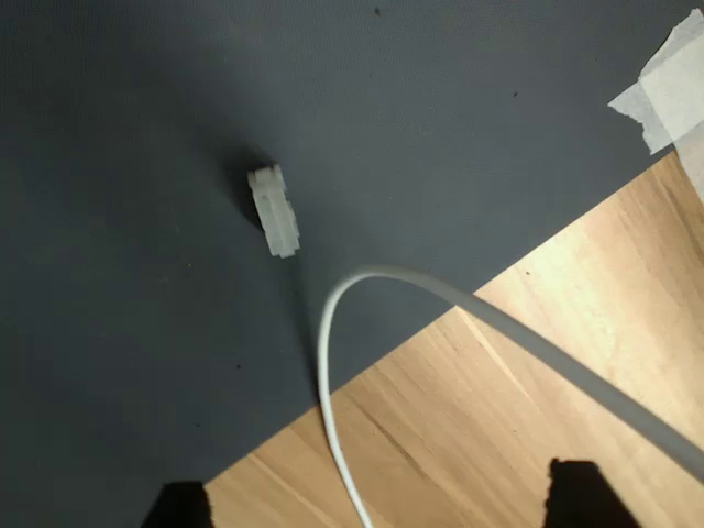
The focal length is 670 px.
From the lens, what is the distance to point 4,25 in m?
0.205

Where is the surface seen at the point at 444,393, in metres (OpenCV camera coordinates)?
(0.040, 0.056, 0.294)

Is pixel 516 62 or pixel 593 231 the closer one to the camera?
pixel 516 62

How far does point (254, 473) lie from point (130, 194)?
0.442 ft

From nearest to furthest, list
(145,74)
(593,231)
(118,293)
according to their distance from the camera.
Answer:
1. (145,74)
2. (118,293)
3. (593,231)

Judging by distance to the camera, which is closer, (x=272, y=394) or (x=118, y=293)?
(x=118, y=293)

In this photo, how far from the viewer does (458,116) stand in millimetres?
242

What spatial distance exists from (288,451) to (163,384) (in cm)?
6.3

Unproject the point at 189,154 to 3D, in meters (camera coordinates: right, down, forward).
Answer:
(-0.056, -0.038, 0.230)

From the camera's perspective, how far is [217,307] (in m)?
0.256

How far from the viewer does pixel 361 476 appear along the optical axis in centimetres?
30.4

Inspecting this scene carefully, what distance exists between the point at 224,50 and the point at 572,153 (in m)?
0.134

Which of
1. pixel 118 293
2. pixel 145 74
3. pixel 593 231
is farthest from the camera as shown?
pixel 593 231

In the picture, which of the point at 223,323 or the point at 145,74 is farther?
the point at 223,323

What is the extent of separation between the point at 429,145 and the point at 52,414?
0.583 feet

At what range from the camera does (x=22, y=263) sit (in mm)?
236

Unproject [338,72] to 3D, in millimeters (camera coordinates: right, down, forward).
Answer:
(-5, -66, 228)

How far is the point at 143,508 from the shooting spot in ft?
0.948

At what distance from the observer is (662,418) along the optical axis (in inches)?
12.77

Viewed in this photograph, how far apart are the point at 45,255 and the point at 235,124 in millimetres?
81

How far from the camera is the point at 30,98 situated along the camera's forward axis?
0.704 ft

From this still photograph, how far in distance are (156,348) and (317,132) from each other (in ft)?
0.339

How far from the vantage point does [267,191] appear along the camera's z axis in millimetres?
218
